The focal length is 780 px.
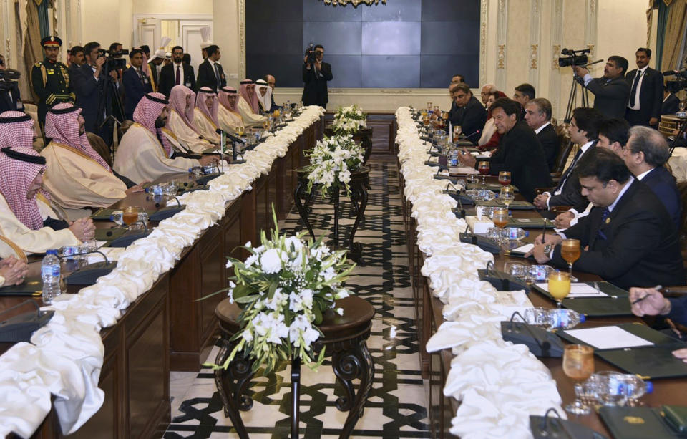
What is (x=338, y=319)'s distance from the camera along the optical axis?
278 cm

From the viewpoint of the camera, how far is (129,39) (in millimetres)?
16562

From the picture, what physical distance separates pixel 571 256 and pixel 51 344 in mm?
1929

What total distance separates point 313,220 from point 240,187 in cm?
335

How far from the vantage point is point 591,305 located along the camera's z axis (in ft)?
8.70

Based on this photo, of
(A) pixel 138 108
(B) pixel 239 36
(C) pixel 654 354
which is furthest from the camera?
(B) pixel 239 36

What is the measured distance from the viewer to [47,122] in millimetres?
5363

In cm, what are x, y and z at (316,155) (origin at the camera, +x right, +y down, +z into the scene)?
(-22, -53, 652)

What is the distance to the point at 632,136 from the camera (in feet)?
12.3

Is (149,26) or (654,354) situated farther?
(149,26)

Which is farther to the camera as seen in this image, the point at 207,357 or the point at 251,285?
the point at 207,357

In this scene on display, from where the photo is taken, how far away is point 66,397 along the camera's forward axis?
6.66 feet

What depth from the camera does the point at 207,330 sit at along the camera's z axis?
4.54m

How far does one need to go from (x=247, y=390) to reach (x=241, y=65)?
13160mm

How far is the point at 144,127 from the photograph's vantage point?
676cm

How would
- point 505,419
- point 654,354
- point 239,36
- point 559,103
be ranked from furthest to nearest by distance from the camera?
point 239,36 → point 559,103 → point 654,354 → point 505,419

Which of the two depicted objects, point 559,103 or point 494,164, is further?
point 559,103

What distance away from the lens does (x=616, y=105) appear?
899 centimetres

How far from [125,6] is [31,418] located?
1588 centimetres

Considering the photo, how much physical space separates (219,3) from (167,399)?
1380 centimetres

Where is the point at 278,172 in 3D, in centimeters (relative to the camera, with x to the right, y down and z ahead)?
(-68, -48, 809)

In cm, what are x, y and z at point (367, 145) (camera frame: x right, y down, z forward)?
(35, -109, 1151)

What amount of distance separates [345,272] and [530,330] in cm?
66
